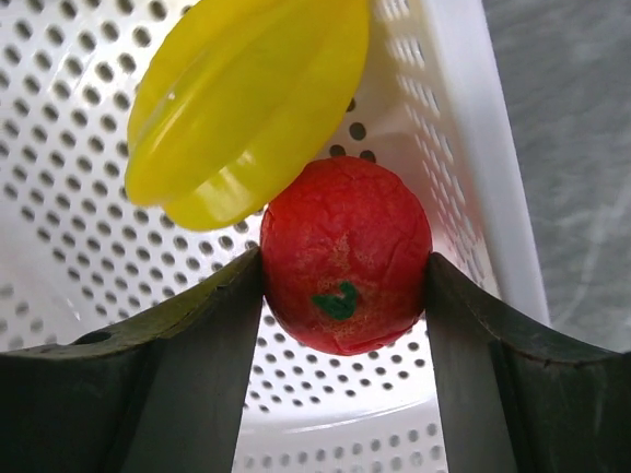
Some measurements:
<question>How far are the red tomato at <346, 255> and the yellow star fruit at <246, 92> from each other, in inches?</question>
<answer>Estimated: 2.0 in.</answer>
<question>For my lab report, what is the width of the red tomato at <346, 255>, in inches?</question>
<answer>Somewhere near 2.0 in.</answer>
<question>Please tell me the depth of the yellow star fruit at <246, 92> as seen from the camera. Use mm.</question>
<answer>About 112 mm from the camera.</answer>
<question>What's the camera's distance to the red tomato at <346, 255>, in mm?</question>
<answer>Approximately 121 mm.</answer>
